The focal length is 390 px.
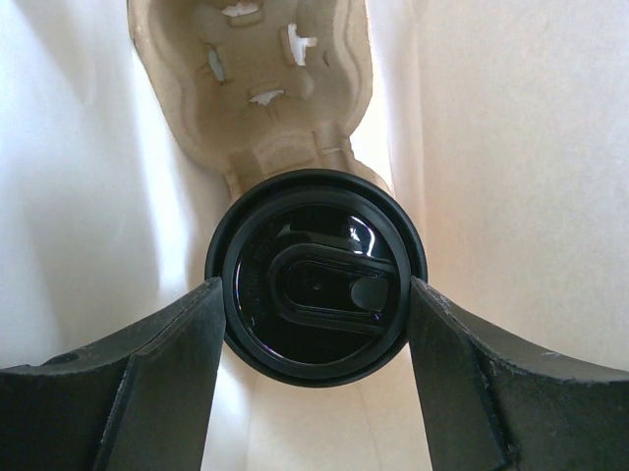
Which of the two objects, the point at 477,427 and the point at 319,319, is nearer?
the point at 477,427

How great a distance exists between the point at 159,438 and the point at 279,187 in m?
0.089

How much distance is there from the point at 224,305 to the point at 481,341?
0.092 meters

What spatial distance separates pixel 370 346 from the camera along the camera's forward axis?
0.469ft

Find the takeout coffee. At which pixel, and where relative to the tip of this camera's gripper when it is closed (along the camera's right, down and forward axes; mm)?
(314,293), offset (-1, 1, -6)

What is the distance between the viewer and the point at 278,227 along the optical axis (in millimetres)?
143

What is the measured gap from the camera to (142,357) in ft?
0.254

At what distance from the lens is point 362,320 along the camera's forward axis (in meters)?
0.143

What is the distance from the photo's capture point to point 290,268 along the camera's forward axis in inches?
5.59

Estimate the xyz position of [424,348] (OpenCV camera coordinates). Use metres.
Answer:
(0.034, 0.035, 0.127)

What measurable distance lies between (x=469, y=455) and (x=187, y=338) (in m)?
0.076

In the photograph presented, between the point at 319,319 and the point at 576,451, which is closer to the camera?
the point at 576,451

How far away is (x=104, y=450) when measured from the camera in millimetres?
67

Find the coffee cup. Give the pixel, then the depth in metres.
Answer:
(316, 271), 0.142 metres

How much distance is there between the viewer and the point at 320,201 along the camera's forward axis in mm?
141

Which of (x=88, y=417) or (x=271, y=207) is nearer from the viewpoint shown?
(x=88, y=417)

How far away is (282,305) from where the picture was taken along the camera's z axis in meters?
0.143

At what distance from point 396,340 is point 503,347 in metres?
0.064

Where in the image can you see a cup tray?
(260, 89)

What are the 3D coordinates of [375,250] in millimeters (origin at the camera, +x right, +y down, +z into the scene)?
(20, 3, 142)
